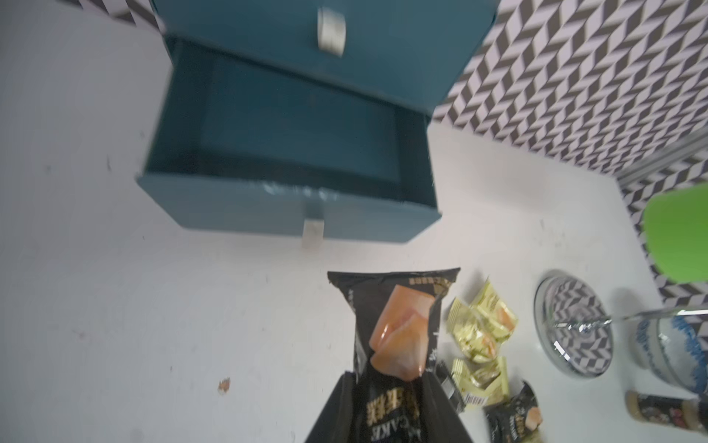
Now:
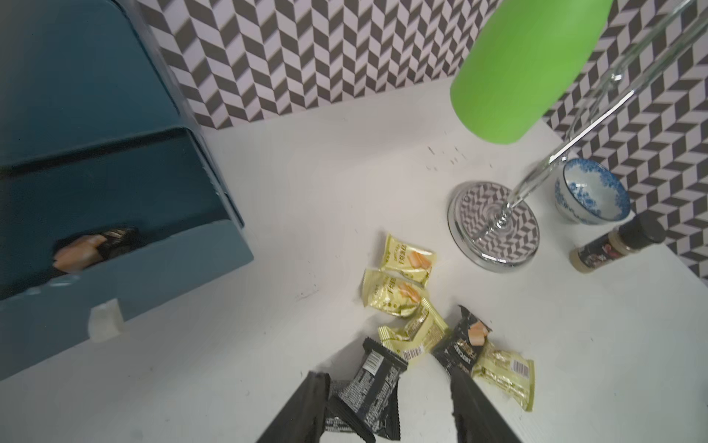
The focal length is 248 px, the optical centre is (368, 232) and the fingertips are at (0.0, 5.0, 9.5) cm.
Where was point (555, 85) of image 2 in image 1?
out of view
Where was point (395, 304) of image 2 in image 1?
[471, 345]
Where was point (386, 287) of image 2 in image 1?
[474, 326]
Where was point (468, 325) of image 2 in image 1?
[529, 405]
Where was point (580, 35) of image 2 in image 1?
out of view
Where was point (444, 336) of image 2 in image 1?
[501, 401]
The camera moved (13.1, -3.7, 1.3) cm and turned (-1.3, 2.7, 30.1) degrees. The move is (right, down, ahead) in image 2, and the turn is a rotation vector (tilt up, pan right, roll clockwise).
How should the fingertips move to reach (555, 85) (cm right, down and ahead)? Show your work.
Same point in image 1: out of view, so can't triangulate
Depth by eye ≈ 18.0 cm
Right of the camera ≈ 13.5 cm
Down from the camera ≈ -10.1 cm
From the fingertips = (right, down, depth) - fingertips = (13.5, -10.1, 18.0) - (0.0, 5.0, 9.5) = (13.5, -15.1, 8.5) cm
Between the fingers? no
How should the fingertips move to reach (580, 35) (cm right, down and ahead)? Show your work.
Same point in image 1: out of view, so can't triangulate
Depth by eye ≈ 15.7 cm
Right of the camera ≈ 13.4 cm
Down from the camera ≈ -11.7 cm
From the fingertips = (right, down, depth) - fingertips = (13.4, -11.7, 15.7) - (0.0, 5.0, 9.5) = (13.4, -16.7, 6.2) cm
Between the fingers? no
